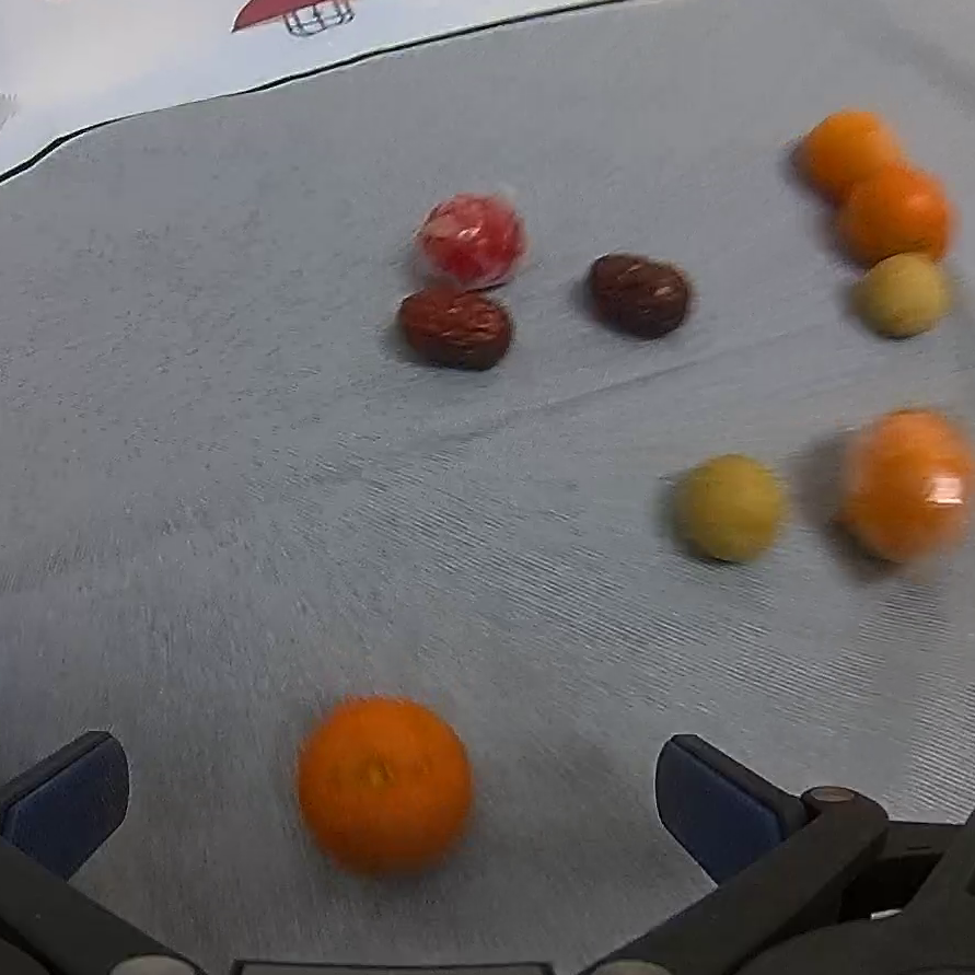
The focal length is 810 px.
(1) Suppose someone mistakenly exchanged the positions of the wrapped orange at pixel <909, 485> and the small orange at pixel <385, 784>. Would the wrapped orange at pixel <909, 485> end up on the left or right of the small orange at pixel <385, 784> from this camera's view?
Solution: left
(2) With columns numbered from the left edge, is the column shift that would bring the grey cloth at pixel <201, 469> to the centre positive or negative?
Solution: positive
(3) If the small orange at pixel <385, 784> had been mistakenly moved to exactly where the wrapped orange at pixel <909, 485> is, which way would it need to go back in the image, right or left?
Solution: left
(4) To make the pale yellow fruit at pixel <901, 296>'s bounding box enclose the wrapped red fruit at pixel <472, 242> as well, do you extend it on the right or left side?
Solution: left
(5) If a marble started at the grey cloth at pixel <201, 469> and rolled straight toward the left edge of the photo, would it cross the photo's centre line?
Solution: no
